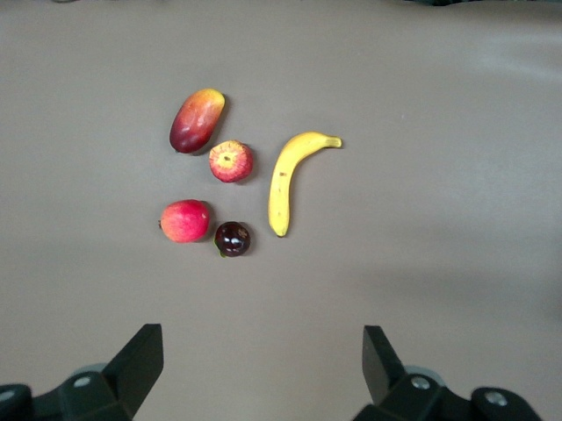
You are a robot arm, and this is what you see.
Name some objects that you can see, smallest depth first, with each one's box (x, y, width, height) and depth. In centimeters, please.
red apple: [209, 140, 44, 42], 54.2 cm
yellow banana: [268, 132, 74, 105], 55.4 cm
red apple: [160, 199, 50, 44], 55.5 cm
red apple: [169, 89, 56, 64], 55.8 cm

